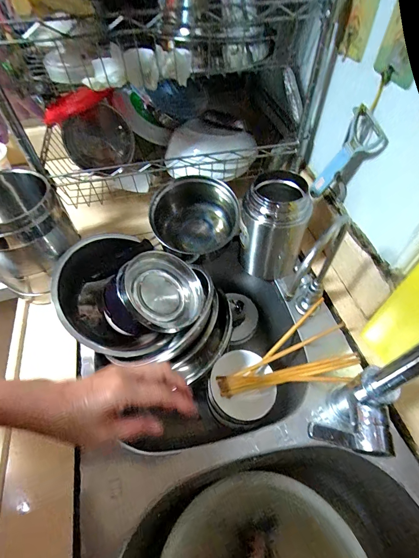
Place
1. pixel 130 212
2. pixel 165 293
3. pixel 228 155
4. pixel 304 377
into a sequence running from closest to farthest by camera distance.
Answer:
1. pixel 304 377
2. pixel 165 293
3. pixel 228 155
4. pixel 130 212

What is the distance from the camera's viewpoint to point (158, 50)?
0.390 meters

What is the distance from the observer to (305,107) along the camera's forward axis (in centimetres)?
49.9

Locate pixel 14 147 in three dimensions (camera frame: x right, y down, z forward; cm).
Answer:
(-44.3, -30.0, 67.0)

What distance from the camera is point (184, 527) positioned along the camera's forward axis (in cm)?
42.3

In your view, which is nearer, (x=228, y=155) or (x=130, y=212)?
(x=228, y=155)

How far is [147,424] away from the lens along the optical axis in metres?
0.283

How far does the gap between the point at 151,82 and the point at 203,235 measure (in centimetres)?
27.2

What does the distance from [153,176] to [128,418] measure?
46.7 centimetres

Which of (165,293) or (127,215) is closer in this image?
(165,293)

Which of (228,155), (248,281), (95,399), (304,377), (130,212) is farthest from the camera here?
(130,212)

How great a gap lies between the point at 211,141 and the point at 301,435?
0.535 metres

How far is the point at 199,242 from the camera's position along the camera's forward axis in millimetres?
607

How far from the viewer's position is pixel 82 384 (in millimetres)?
274

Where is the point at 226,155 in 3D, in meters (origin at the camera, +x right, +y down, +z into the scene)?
(0.030, -0.223, 0.532)

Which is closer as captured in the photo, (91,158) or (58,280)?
(58,280)

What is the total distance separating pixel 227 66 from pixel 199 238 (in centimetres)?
29.4

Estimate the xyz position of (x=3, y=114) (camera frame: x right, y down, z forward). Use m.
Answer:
(-0.305, -0.243, 0.435)

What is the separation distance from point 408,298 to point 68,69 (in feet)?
1.883

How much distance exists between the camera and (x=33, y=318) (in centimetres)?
53.4

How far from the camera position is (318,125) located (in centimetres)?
52.9

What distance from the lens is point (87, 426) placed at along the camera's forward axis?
260 millimetres

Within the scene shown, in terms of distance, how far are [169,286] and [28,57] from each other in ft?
1.493
